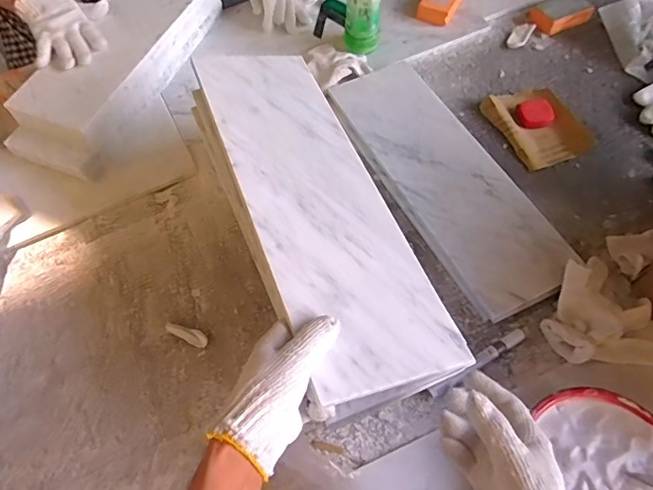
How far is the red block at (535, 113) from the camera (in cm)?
79.5
